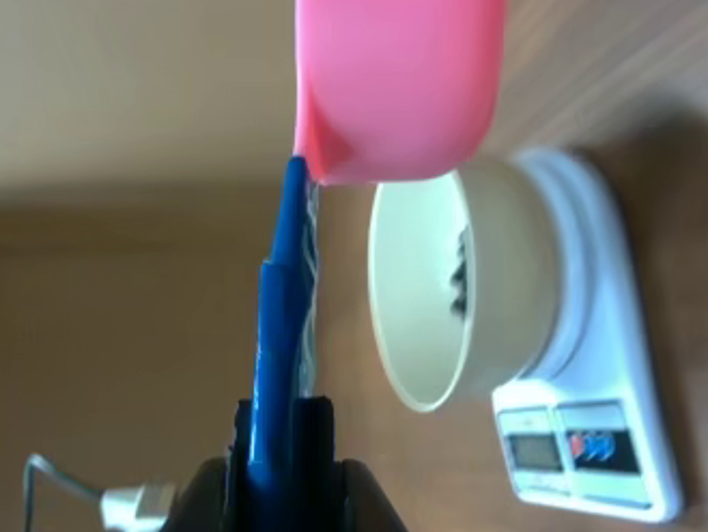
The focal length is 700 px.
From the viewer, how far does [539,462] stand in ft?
1.535

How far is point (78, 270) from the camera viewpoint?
3.712 feet

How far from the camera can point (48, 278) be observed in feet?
3.670

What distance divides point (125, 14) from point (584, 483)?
60.1cm

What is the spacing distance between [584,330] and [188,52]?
565 millimetres

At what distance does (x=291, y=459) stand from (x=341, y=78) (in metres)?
0.069

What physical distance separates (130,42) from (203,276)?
0.507 m

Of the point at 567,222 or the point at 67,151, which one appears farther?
the point at 67,151

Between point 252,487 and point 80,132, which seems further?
point 80,132

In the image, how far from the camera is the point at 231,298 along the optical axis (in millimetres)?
1179

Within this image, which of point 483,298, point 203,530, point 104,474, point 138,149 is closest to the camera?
point 203,530

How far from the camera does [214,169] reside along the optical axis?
1114mm

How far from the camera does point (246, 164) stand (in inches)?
43.83

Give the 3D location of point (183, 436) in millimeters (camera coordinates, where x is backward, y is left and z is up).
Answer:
(-1120, 277, -275)

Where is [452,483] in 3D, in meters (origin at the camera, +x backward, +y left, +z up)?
(-0.651, -0.088, -0.197)

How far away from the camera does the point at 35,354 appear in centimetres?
109.7

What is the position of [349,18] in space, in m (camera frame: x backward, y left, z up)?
(-0.121, 0.001, 0.043)

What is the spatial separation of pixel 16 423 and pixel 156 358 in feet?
0.789

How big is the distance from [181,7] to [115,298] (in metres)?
0.588

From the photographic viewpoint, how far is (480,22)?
0.399 ft

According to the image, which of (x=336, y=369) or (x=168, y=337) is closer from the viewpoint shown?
(x=336, y=369)

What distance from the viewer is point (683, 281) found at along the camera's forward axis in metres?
0.365

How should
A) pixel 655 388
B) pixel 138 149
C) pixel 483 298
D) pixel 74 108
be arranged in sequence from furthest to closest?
pixel 138 149 > pixel 74 108 > pixel 655 388 > pixel 483 298
